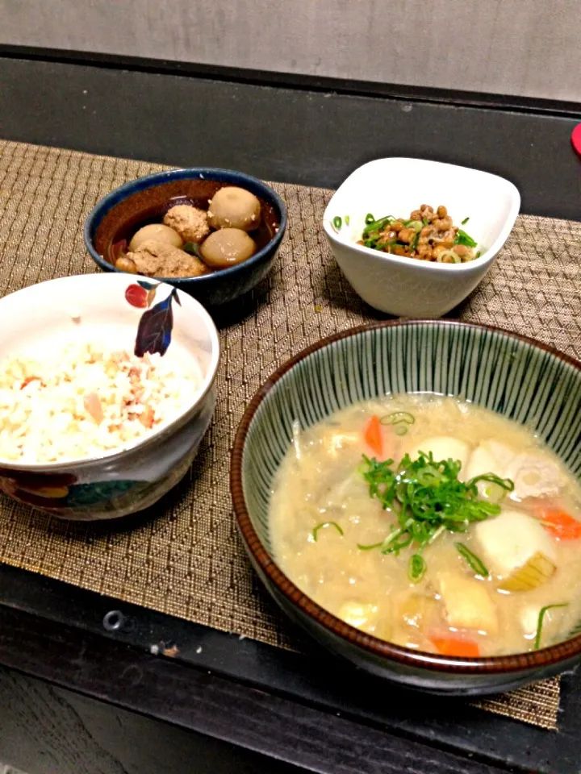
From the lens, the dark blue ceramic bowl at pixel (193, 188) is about 0.62m away.
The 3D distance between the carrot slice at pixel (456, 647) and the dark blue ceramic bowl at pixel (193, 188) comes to 0.33m.
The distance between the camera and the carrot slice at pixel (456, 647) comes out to 0.42m.
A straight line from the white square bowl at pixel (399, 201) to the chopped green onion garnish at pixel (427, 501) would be 0.23m long.
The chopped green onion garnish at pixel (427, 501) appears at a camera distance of 0.45m.
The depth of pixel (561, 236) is 0.63m.
